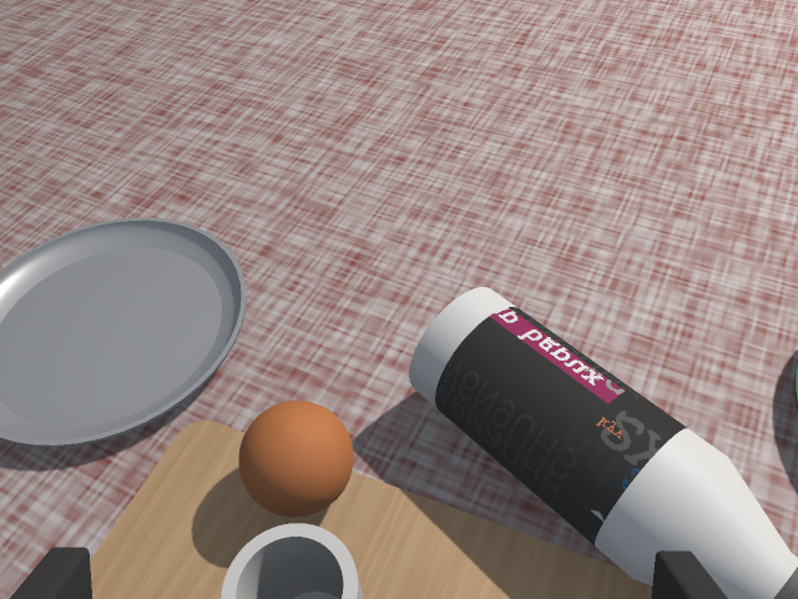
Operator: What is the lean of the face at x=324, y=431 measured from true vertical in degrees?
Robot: 52 degrees
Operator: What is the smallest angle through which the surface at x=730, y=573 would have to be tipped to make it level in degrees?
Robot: 47 degrees
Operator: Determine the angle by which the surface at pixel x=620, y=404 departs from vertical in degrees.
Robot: 76 degrees
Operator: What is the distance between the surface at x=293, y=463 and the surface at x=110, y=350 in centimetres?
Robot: 13.6 cm
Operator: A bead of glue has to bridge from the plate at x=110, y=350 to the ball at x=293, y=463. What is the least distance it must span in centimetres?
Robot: 4.4 cm
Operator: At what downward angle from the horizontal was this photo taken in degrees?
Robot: 48 degrees
